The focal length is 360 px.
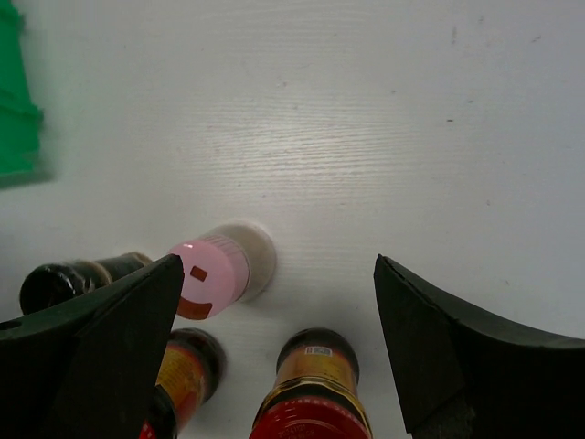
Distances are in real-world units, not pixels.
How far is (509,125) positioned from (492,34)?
2.98 inches

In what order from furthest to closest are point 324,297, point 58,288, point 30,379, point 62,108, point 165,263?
point 62,108 > point 324,297 > point 58,288 > point 165,263 > point 30,379

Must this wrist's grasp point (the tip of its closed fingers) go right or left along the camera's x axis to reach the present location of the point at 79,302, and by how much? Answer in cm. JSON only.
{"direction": "left", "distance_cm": 4.9}

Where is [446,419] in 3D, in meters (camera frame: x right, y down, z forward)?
(0.037, 0.046, 0.084)

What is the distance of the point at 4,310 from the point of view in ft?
1.09

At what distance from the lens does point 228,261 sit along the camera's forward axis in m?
0.20

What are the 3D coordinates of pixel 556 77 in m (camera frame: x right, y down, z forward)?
(0.210, -0.118, 0.283)

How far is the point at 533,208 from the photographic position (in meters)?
0.29

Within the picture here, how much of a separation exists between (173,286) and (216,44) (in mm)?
251

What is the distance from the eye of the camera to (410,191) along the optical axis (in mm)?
295

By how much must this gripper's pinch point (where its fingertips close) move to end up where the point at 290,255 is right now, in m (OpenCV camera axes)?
(0.004, 0.009, 0.156)

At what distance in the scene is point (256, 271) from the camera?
0.26 metres

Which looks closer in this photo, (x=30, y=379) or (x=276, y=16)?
(x=30, y=379)

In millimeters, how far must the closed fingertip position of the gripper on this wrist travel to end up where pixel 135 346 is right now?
63

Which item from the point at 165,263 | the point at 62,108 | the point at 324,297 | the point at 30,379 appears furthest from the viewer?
the point at 62,108

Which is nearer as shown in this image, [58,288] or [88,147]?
[58,288]

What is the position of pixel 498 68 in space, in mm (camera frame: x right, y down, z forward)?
(167, -127, 287)

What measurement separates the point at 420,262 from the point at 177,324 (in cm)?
21.6

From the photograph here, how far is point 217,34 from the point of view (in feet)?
1.01

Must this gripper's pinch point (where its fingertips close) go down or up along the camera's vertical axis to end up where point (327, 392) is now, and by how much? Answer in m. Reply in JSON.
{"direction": "down", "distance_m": 0.072}

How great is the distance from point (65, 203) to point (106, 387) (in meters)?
0.29

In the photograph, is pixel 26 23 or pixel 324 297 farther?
pixel 26 23

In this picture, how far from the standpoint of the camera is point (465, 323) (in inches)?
3.21

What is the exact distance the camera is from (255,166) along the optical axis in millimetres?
307

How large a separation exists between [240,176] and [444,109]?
17.8 centimetres

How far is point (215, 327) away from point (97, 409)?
23.6 cm

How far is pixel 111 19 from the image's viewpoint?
31.8 centimetres
